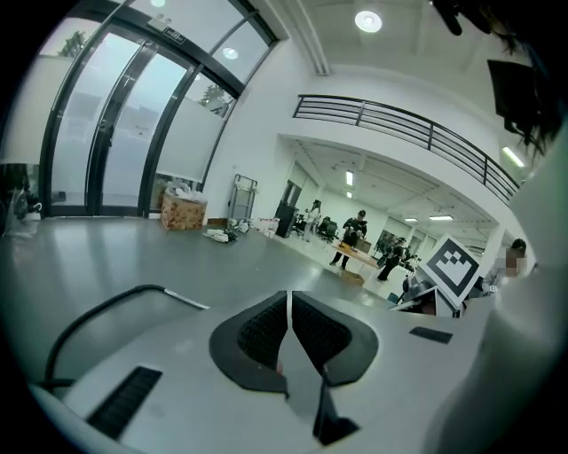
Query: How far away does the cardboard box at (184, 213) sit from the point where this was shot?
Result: Somewhere near 65.6 in.
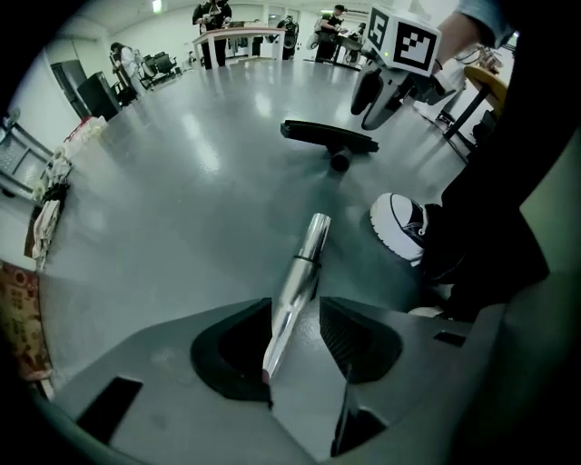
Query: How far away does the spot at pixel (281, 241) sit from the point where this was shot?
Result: Somewhere near 8.8 in.
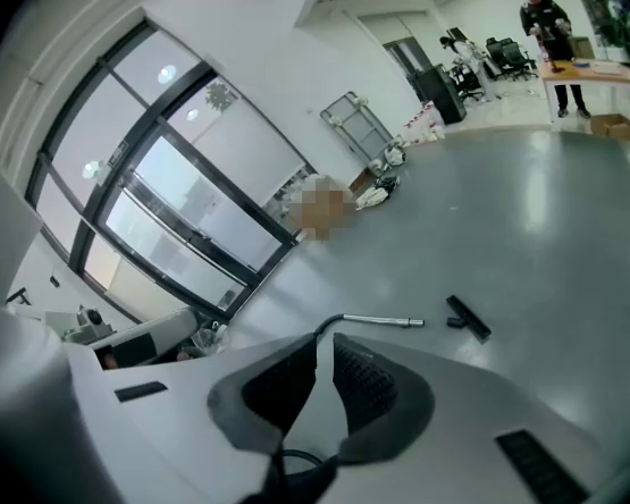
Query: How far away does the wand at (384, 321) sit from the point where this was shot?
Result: Somewhere near 32.3 in.
